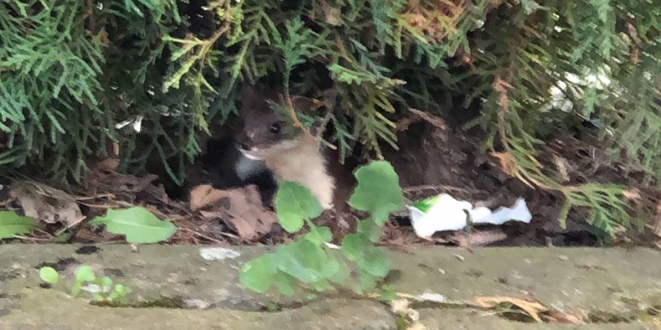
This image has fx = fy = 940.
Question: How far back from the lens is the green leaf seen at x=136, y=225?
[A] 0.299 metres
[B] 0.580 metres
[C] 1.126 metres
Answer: B

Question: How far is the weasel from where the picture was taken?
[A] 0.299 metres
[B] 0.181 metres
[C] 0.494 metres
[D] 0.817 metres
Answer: D

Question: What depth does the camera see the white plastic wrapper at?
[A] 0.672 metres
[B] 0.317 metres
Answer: A

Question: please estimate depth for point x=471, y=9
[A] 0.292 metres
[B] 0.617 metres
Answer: B

